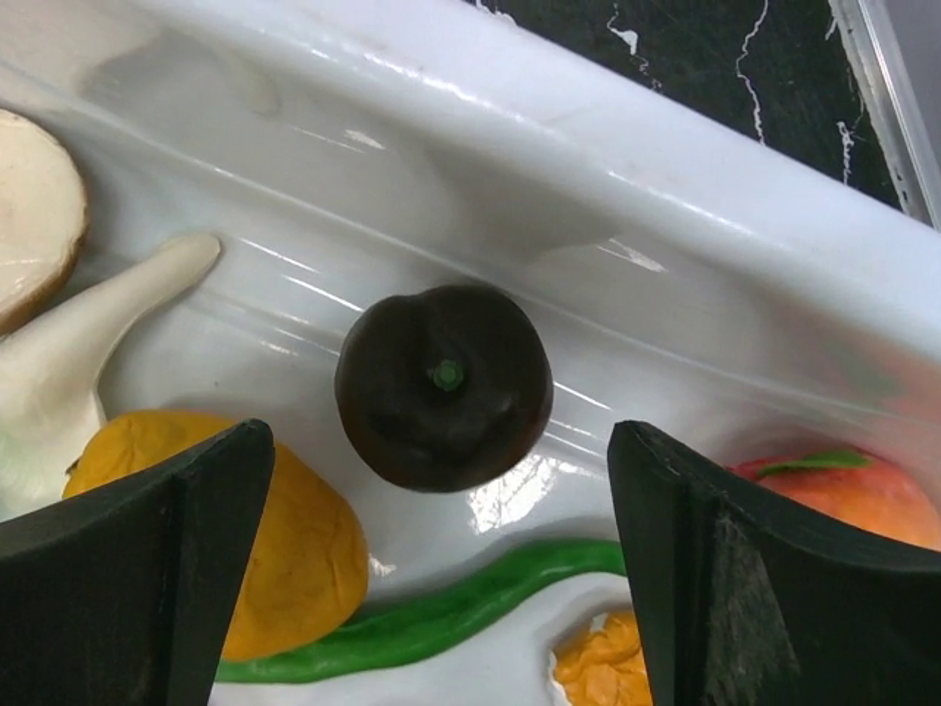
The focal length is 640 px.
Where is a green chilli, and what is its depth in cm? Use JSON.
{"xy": [393, 636], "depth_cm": 21.2}
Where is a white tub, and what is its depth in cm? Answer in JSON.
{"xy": [618, 224], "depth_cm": 8.9}
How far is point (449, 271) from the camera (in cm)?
19.3
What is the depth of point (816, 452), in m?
0.192
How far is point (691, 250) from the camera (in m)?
0.087
